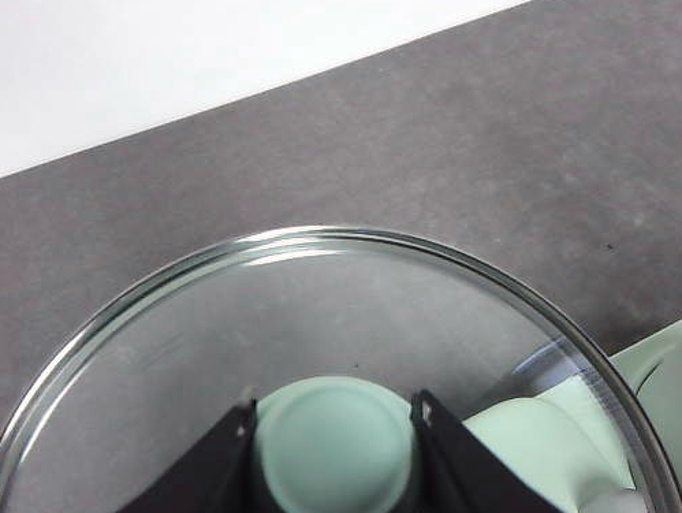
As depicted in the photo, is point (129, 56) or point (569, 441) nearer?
point (569, 441)

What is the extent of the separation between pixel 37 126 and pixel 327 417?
480 millimetres

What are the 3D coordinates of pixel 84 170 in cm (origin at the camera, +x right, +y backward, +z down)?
(-21.8, -52.8, -7.3)

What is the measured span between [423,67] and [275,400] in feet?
1.809

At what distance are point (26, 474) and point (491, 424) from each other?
0.562 feet

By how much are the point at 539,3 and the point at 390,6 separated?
0.187 m

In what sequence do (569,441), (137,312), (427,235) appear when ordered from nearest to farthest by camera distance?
(137,312) < (569,441) < (427,235)

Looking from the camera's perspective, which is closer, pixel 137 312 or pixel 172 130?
pixel 137 312

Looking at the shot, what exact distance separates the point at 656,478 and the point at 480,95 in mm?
494

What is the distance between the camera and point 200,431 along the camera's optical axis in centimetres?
19.7

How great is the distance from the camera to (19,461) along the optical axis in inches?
5.54

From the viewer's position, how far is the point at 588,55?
622mm

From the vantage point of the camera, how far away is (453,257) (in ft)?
0.576

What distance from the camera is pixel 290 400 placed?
107mm

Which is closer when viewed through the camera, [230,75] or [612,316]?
[612,316]

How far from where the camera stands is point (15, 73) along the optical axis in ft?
1.504

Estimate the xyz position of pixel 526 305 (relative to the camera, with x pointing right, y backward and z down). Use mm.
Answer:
(50, -166, 13)

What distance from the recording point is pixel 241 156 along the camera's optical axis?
539 mm

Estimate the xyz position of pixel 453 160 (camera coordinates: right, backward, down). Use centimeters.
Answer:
(9.7, -54.1, -8.3)

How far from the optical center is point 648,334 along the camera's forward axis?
44.6 centimetres

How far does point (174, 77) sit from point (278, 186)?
5.07 inches

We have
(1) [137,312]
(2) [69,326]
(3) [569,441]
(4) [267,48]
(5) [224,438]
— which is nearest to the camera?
(5) [224,438]

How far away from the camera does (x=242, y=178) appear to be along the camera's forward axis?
525 mm
